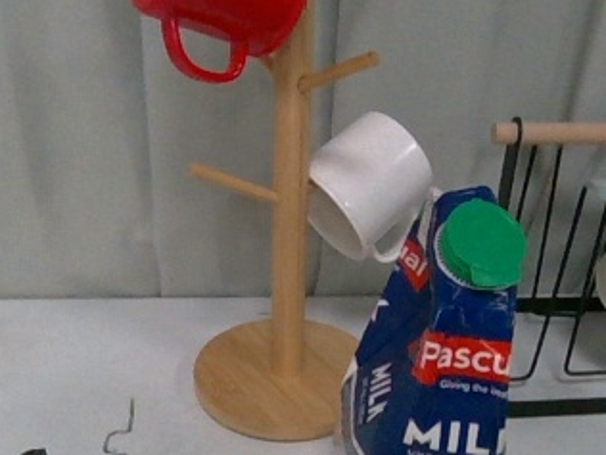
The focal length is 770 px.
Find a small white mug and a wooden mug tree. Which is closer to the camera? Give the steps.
Small white mug: pixel (371, 175), depth ≈ 45.5 cm
Wooden mug tree: pixel (269, 377), depth ≈ 51.9 cm
Depths: 45.5 < 51.9
Closer to the camera: small white mug
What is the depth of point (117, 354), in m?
0.560
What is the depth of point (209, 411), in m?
0.499
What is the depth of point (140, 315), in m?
0.603
